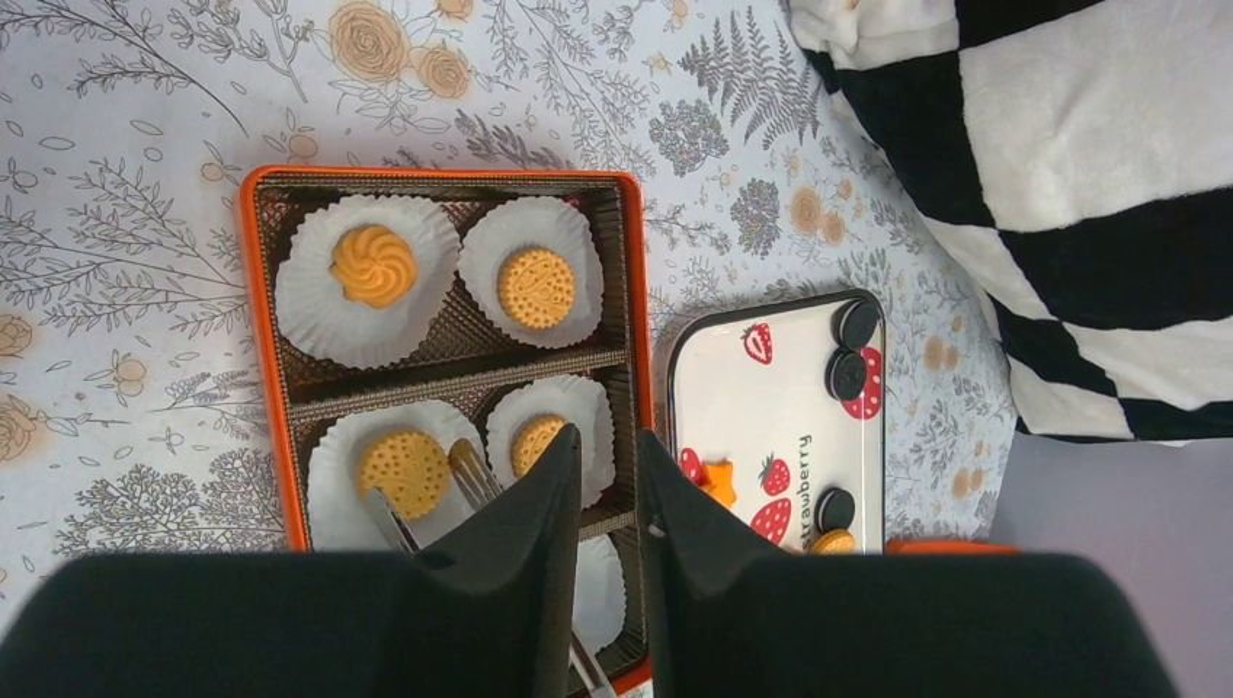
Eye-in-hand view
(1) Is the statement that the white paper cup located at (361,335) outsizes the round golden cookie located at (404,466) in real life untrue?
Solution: no
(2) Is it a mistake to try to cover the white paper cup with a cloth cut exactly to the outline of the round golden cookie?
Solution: yes
